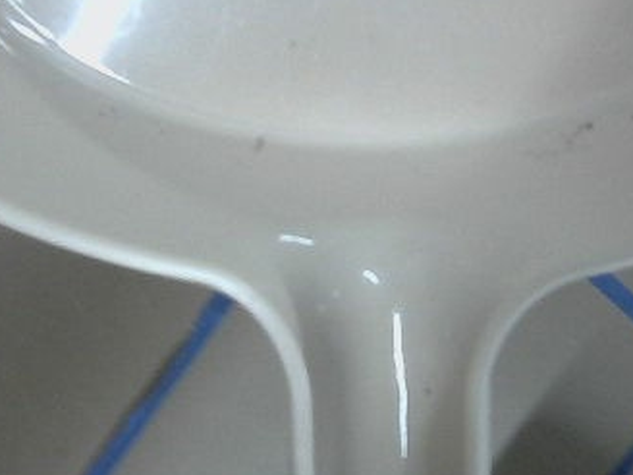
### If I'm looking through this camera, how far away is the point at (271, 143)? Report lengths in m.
0.187 m

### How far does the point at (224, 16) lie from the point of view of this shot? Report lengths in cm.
18.9 cm

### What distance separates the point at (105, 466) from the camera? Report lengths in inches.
14.9 in

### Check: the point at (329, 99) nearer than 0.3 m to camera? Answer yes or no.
yes

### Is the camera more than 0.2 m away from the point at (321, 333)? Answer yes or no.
no

